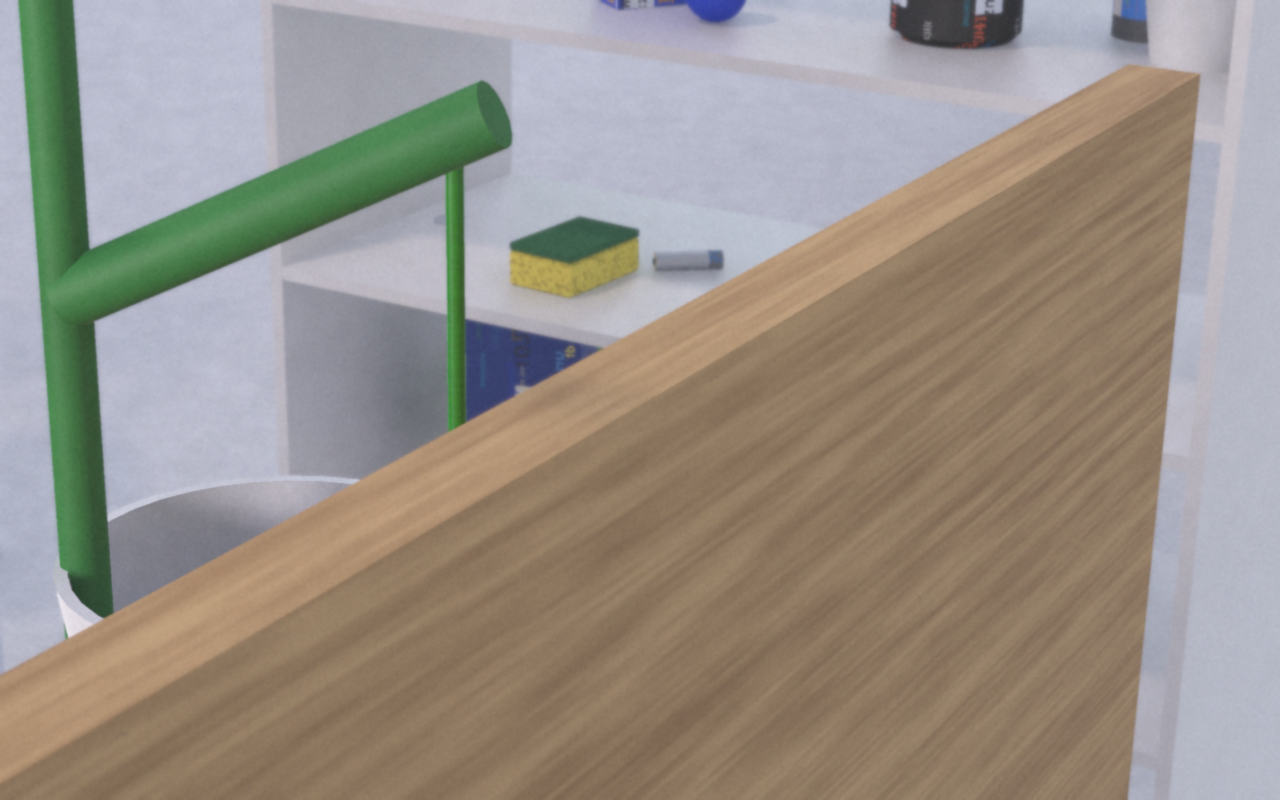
depth of the point at column 355, row 193
In metres, please. A rough figure will do. Return JSON.
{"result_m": 0.47}

Please report the distance between the lens and the point at column 47, row 224. In metres, please. A rough figure will do. Return JSON.
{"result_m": 0.48}

I'd like the distance from the camera to the point at column 1044, row 99. In metres, please. A rough figure will do. Return JSON.
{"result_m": 1.44}

How far back from the lens is the point at column 62, row 174, in metres? A rough figure will do. Return JSON.
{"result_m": 0.48}

Which has the larger depth value, the point at column 100, row 199 or the point at column 587, row 752? Return JSON.
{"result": "point at column 100, row 199"}

